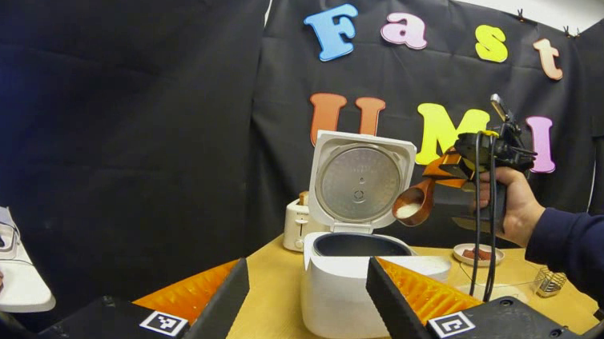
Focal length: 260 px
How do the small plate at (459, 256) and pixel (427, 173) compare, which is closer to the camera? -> pixel (427, 173)
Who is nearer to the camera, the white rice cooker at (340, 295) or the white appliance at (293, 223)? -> the white rice cooker
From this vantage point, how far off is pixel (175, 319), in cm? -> about 7cm
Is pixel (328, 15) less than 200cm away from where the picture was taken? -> yep
